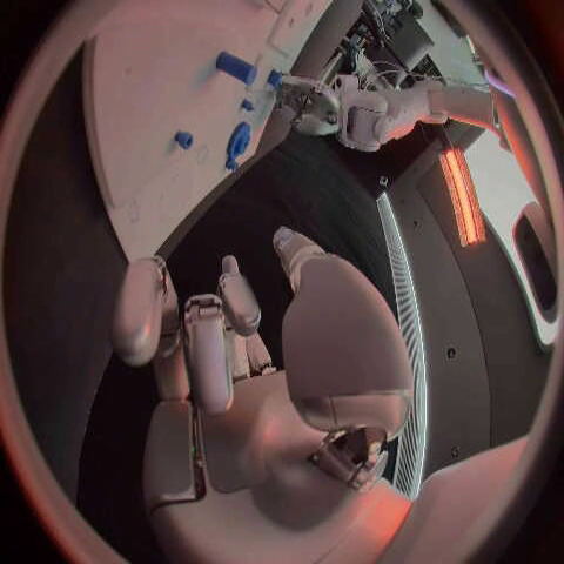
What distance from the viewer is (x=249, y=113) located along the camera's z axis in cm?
22.8

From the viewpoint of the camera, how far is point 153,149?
3.76 inches

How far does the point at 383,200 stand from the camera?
261.2 cm

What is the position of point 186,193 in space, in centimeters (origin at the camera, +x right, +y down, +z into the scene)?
(-13.8, -10.5, 19.8)

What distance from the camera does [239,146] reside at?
252 millimetres

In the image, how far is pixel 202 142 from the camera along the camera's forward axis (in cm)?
16.3

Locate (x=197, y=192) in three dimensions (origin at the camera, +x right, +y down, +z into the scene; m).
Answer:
(-0.138, -0.122, 0.234)

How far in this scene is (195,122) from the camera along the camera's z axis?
0.412 feet

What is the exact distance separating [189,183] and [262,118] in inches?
9.24

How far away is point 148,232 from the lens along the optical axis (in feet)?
0.507

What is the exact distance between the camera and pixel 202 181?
22.9 cm

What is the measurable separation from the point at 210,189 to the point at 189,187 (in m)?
0.088

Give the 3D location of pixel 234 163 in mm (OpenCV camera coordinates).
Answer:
(-88, -186, 275)

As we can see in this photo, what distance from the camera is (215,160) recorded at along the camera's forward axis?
0.743ft

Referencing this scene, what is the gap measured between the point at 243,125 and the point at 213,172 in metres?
0.090
